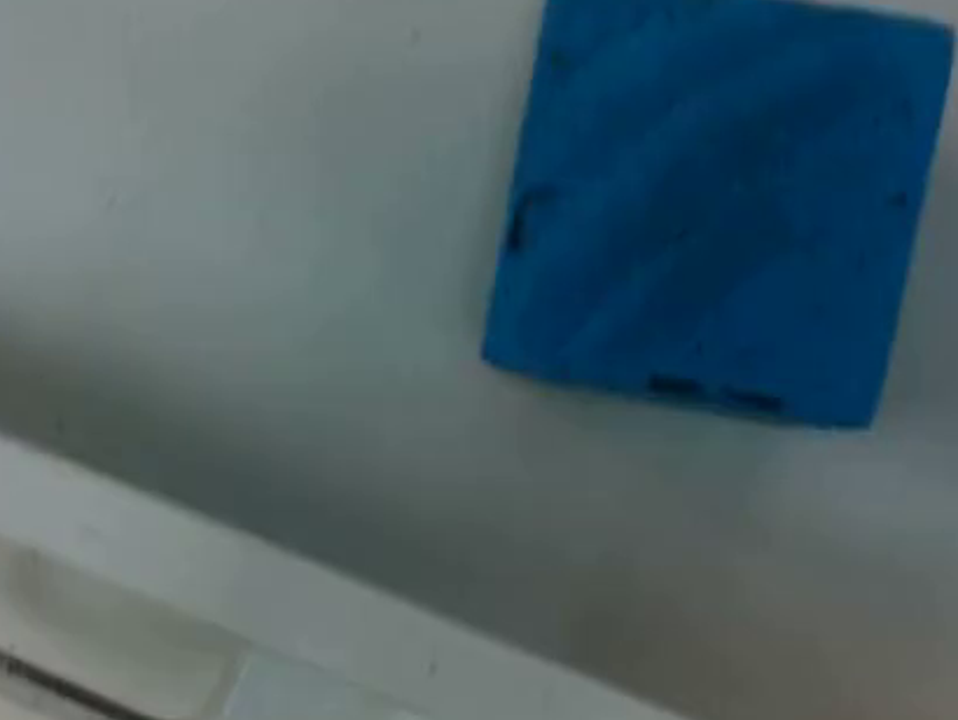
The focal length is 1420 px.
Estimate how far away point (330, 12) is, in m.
0.236
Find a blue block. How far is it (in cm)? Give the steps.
Pixel: (723, 202)
Endpoints: (515, 160), (917, 235)
Apparent size = sqrt((917 - 515)**2 + (235 - 160)**2) = 409 px
Real size ~ 5.2 cm
Distance from the camera = focal length * real size / apparent size = 1420 * 5.2 / 409 = 18.1 cm
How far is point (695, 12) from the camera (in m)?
0.184
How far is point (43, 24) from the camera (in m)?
0.237
